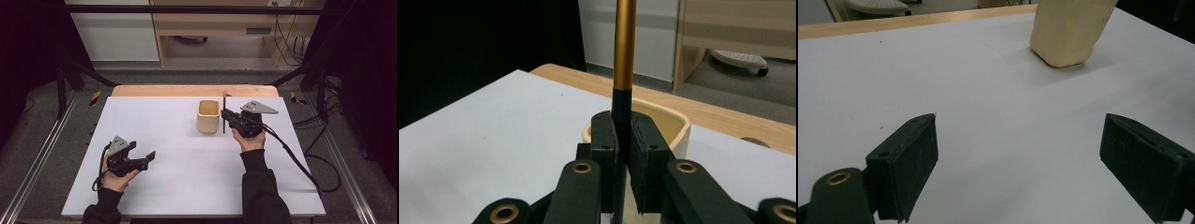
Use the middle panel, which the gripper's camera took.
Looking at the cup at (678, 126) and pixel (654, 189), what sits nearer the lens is pixel (654, 189).
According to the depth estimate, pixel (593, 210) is 5.3 cm from the camera.
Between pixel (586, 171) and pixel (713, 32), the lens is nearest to pixel (586, 171).
